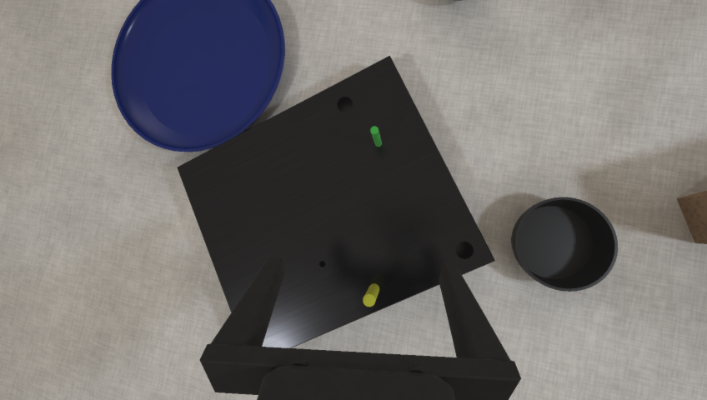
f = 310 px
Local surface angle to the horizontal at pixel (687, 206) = 90°
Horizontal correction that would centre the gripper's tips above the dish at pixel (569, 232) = 11 centimetres
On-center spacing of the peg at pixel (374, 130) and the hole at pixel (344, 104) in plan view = 4 centimetres
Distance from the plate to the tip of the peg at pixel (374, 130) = 3 centimetres
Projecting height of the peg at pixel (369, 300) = 3 centimetres
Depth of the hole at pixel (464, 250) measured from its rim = 2 centimetres
